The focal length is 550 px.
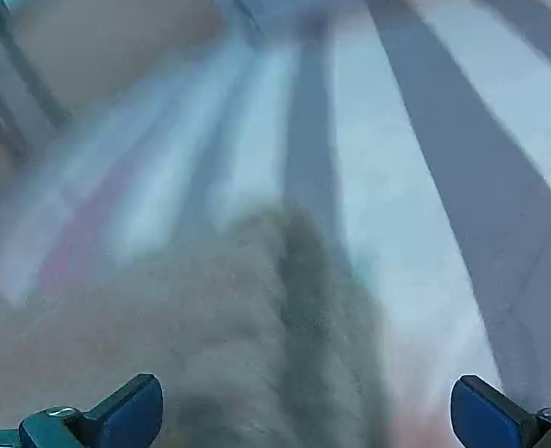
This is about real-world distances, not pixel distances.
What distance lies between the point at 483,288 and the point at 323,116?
27.4 cm

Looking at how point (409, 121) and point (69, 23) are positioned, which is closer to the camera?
point (409, 121)

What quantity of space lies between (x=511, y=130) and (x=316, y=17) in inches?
21.82

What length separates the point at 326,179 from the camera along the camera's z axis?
363mm

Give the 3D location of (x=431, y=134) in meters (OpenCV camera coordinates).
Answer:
(0.099, -0.058, 0.336)

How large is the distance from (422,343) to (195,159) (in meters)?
0.38

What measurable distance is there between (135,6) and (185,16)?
0.574ft

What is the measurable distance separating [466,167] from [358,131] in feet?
0.40

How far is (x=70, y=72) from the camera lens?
1745 mm

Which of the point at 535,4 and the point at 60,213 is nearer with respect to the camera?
the point at 535,4

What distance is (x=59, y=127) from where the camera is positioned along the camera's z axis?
1.74 m

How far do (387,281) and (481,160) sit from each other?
0.311ft

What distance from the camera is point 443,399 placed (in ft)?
0.60

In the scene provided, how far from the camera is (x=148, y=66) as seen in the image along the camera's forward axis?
1736 millimetres

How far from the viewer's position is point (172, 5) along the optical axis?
164.1 cm

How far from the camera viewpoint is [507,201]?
0.25 m

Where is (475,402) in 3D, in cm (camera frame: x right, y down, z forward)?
(4.4, 3.9, 11.0)

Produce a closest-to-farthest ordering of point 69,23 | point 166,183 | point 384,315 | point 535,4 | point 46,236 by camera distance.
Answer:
point 384,315 < point 535,4 < point 166,183 < point 46,236 < point 69,23

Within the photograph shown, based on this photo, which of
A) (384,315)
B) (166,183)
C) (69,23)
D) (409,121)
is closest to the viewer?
(384,315)

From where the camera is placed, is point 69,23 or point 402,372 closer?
point 402,372

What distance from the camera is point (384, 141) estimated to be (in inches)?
14.32

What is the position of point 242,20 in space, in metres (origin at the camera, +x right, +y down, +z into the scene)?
(-0.056, -0.326, 0.838)

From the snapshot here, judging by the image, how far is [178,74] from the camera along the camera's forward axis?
1.05m
